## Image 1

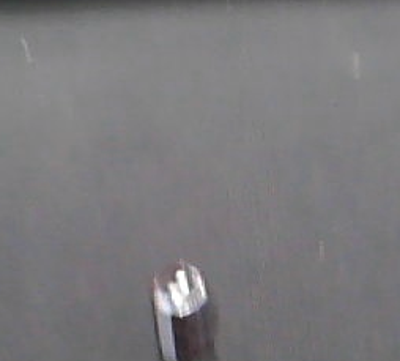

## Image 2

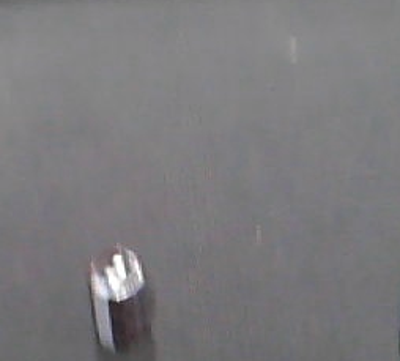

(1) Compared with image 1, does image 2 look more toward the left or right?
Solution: right
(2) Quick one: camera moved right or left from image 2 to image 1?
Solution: left
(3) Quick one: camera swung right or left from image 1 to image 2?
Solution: right
